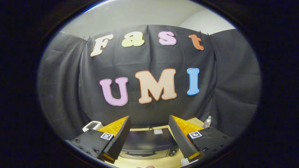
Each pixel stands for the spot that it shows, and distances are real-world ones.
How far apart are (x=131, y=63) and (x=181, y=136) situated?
2.157 ft

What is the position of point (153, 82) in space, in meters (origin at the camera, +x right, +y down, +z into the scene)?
(0.020, -0.047, 0.632)

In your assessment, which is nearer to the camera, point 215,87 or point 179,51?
point 179,51

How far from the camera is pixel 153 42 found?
61.4cm

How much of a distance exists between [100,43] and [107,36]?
129mm

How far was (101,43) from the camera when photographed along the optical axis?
58.5cm

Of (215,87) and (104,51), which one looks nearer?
(104,51)

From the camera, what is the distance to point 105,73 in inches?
24.10

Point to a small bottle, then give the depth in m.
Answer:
[207, 121], 0.429 m

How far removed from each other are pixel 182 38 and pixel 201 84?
624 mm

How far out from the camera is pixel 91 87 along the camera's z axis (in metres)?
0.605

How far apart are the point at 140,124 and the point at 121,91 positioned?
0.422 meters

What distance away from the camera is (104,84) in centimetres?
61.6

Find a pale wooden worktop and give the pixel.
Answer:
[163, 162]

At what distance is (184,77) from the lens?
0.662m

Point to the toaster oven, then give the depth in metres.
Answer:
(149, 142), 0.404 metres

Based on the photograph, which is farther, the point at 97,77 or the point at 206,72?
the point at 206,72

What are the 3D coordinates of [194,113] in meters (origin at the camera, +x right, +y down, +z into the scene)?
(0.484, 0.346, 0.724)

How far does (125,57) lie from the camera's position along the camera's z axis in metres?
0.612
